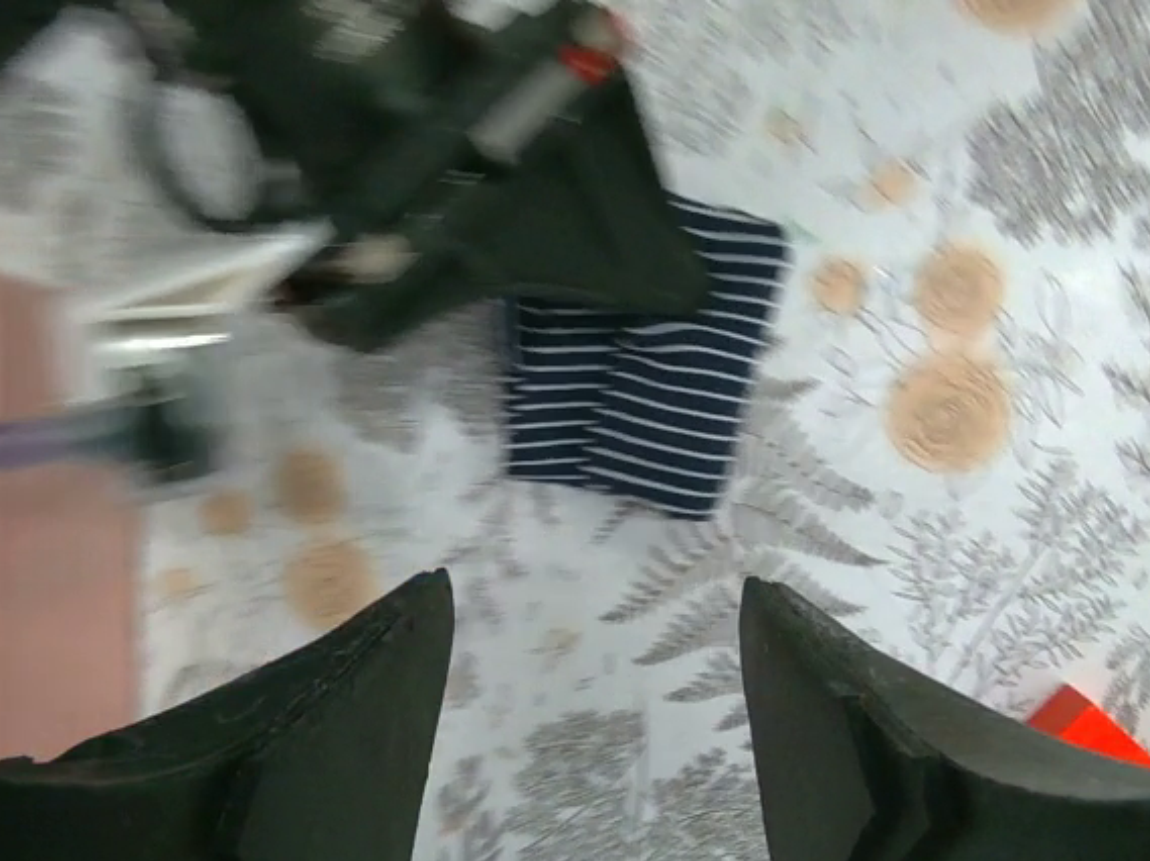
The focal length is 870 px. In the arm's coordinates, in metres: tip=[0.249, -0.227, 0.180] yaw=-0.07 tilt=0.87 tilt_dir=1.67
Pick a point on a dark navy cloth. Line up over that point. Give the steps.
Dark navy cloth: at (631, 385)
Where the gripper would land: (689, 536)
Error right in the picture ≈ -0.016 m
Error up in the picture ≈ 0.052 m
Picture right, in the arm's axes = (cos(yaw), sin(yaw)) = (cos(-0.07), sin(-0.07)) = (0.998, -0.070)
Picture up, in the arm's axes = (-sin(yaw), cos(yaw)) = (0.070, 0.998)
Move = error right × picture right + error up × picture up = -0.016 × (0.998, -0.070) + 0.052 × (0.070, 0.998) = (-0.012, 0.053) m
Goal = tip + move = (0.249, -0.227) + (-0.012, 0.053) = (0.237, -0.174) m
Length of the move = √((-0.012)² + 0.053²) = 0.054 m
Already lined up (within 0.02 m)? 0.054 ≥ 0.02, so no
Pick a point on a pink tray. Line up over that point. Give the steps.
Pink tray: at (23, 657)
Where the gripper would land: (689, 536)
Error right in the picture ≈ -0.220 m
Error up in the picture ≈ -0.040 m
Picture right, in the arm's axes = (cos(yaw), sin(yaw)) = (cos(-0.07), sin(-0.07)) = (0.998, -0.070)
Picture up, in the arm's axes = (-sin(yaw), cos(yaw)) = (0.070, 0.998)
Move = error right × picture right + error up × picture up = -0.220 × (0.998, -0.070) + (-0.040) × (0.070, 0.998) = (-0.222, -0.025) m
Goal = tip + move = (0.249, -0.227) + (-0.222, -0.025) = (0.027, -0.252) m
Length of the move = √((-0.222)² + (-0.025)²) = 0.223 m
Already lined up (within 0.02 m)? 0.223 ≥ 0.02, so no
